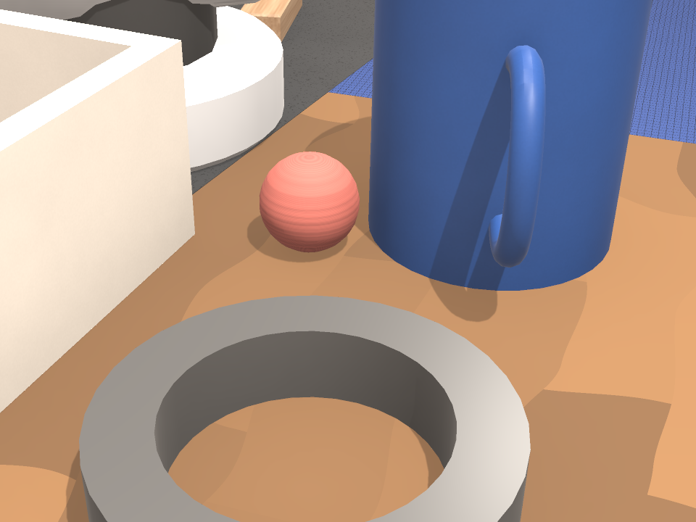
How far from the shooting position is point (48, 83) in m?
0.365

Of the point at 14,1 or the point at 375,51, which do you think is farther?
the point at 14,1

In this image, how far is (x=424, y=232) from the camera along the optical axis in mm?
357

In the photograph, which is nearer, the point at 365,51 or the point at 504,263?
the point at 504,263

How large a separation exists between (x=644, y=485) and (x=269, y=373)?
4.26 inches

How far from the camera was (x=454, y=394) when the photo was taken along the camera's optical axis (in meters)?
0.273

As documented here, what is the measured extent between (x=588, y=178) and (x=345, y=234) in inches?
3.38

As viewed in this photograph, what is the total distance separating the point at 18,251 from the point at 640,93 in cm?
230.5

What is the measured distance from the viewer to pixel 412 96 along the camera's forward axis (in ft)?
1.105

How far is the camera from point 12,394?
0.303 m

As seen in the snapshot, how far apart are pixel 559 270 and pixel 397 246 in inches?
2.24

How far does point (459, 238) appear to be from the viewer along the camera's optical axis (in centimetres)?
35.1

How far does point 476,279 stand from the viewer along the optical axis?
0.357 m

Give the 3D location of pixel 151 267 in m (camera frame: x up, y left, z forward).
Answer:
(-0.002, 0.068, 0.363)

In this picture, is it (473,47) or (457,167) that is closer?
(473,47)

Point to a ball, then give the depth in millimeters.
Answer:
[309, 201], 355 millimeters

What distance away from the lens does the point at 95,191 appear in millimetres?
320

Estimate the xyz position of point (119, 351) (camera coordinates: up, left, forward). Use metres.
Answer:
(-0.028, 0.072, 0.326)
